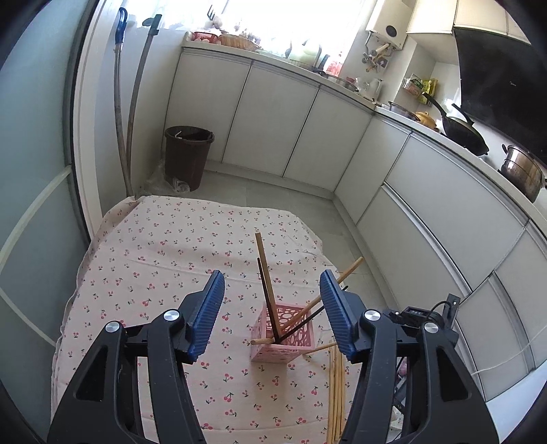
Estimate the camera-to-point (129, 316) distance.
Approximately 276 mm
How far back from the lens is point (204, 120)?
Approximately 1044 mm
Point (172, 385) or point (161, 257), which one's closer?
Point (172, 385)
